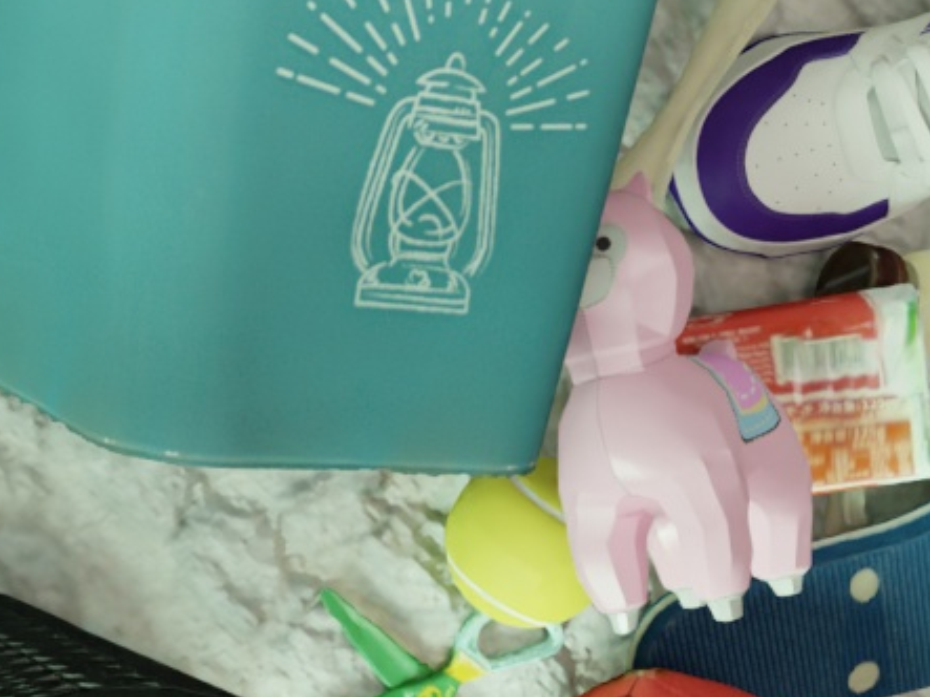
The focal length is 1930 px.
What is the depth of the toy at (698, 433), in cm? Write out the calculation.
Edges: (640, 175), (690, 608)
Physical span ≈ 15.5 cm
Apparent span = √((690 − 640)² + (608 − 175)²) = 436 px
Distance = focal length × physical span / apparent span = 1930 × 15.5 / 436 = 68.6 cm
